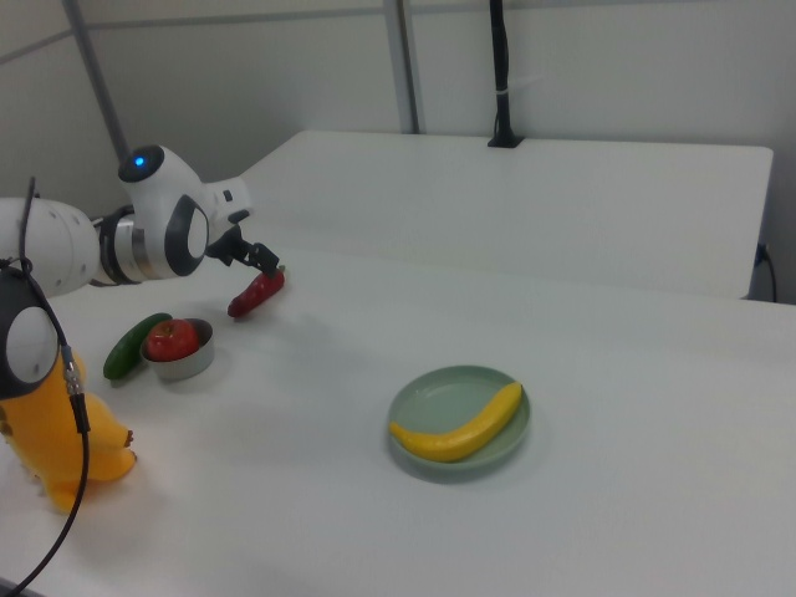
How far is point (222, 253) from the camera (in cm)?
121.1
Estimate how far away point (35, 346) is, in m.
0.670
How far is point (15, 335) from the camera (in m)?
0.654
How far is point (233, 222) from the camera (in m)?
1.163
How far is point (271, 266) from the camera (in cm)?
126.7
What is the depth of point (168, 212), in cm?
102.9
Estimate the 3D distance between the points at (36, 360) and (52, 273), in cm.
14.1
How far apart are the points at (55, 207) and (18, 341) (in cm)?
20.7
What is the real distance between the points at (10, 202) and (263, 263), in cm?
50.5
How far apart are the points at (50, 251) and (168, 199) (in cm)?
27.8
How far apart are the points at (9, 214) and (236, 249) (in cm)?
49.7
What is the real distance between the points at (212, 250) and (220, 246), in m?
0.016
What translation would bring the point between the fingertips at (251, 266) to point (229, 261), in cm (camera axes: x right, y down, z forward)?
-4.2, -0.9, 1.0
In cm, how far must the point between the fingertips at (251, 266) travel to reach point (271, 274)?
5.4
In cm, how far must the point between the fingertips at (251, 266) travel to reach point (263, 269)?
7.2
